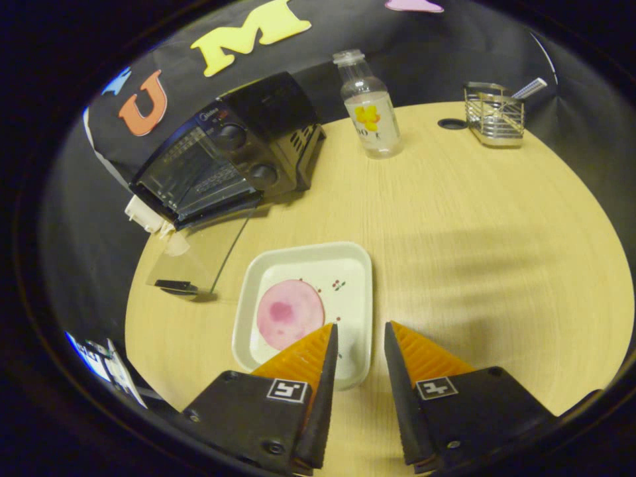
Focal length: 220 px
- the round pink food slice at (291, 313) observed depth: 19.1 cm
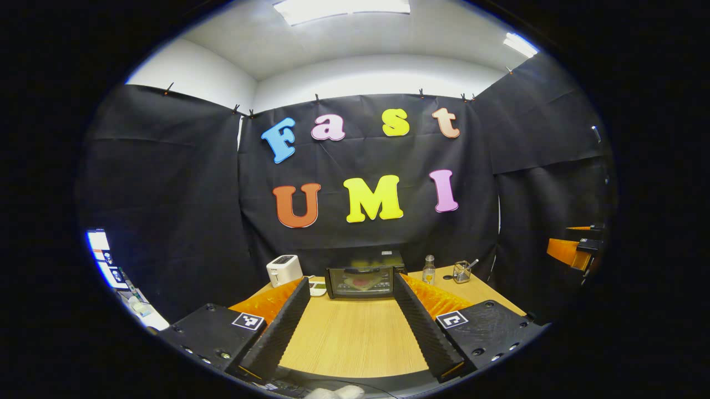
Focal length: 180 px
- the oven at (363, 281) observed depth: 63.1 cm
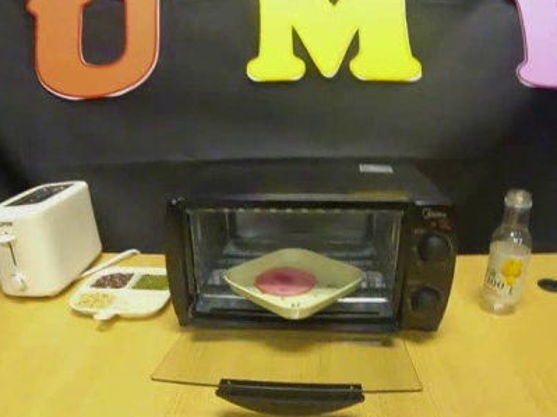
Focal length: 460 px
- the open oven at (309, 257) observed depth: 55.8 cm
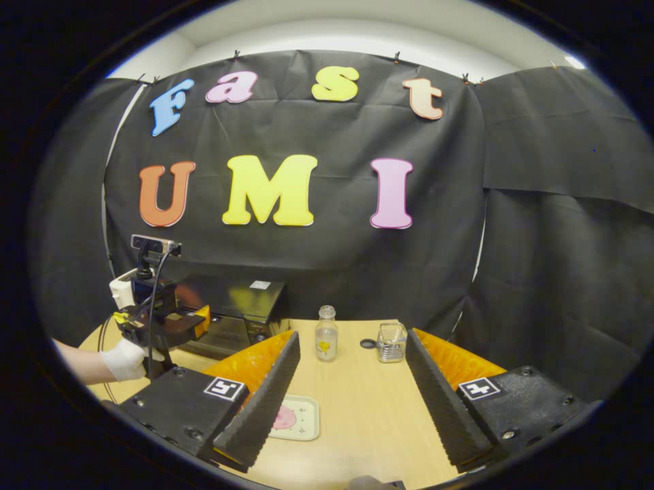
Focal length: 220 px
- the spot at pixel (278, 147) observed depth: 73.7 cm
